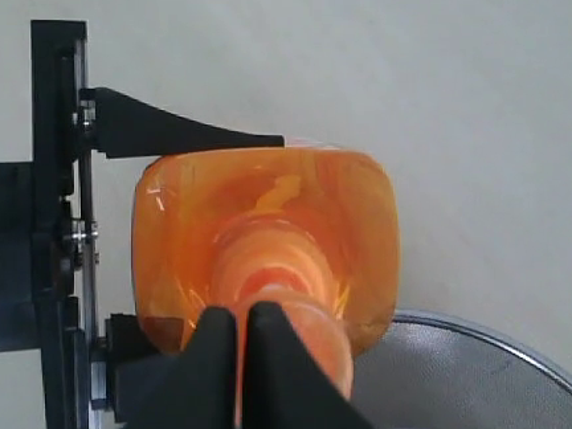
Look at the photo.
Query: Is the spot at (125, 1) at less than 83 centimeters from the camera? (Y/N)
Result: Y
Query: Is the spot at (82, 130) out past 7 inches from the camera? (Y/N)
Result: Y
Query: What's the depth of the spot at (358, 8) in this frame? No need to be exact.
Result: 49 centimeters
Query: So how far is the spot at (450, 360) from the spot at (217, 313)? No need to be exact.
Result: 21 centimeters
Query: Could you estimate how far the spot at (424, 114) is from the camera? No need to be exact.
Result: 44 centimeters
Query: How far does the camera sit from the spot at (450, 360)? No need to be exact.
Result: 30 centimeters
